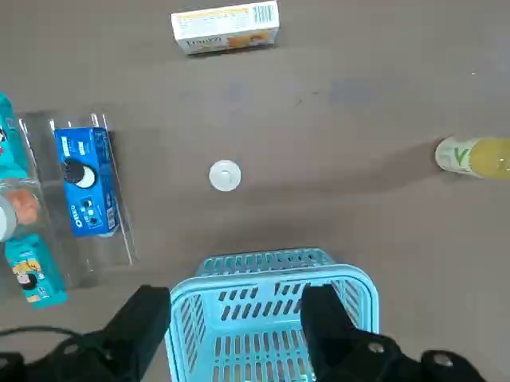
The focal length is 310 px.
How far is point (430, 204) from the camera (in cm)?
62.2
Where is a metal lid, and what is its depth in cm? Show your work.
Position in the image: (225, 176)
Edges: (208, 175), (241, 175)
Size in pixels = 241 - 208 = 33 px
Physical size ≈ 6.3 cm
Depth = focal length · physical size / size in pixels = 310 · 6.3 / 33 = 59.2 cm
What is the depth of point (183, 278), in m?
0.625
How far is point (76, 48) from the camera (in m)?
0.533
